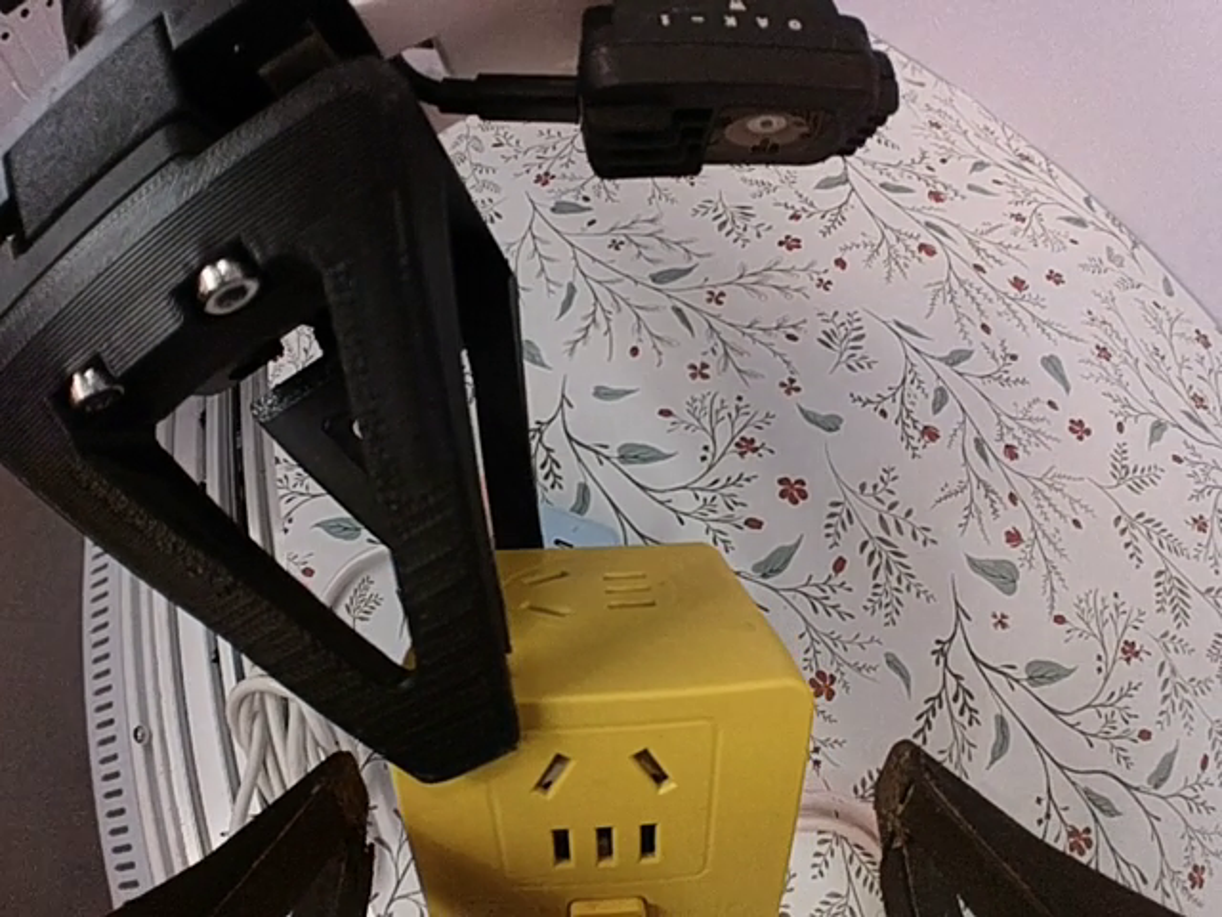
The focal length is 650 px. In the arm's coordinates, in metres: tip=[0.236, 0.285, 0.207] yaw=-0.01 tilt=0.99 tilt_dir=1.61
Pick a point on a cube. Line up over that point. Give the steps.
Cube: at (650, 709)
Where the gripper would land: (621, 791)
Offset right in the image ≈ 0.006 m
Offset up in the image ≈ 0.009 m
Image right, in the arm's axes = (cos(yaw), sin(yaw)) = (cos(-0.01), sin(-0.01)) = (1.000, -0.010)
Image up, in the arm's axes = (-sin(yaw), cos(yaw)) = (0.010, 1.000)
Move = offset right × image right + offset up × image up = 0.006 × (1.000, -0.010) + 0.009 × (0.010, 1.000) = (0.006, 0.009) m
Goal = tip + move = (0.236, 0.285) + (0.006, 0.009) = (0.242, 0.294) m
Distance to move = √(0.006² + 0.009²) = 0.011 m
Lined up before moving (within 0.02 m)? 0.011 < 0.02, so yes
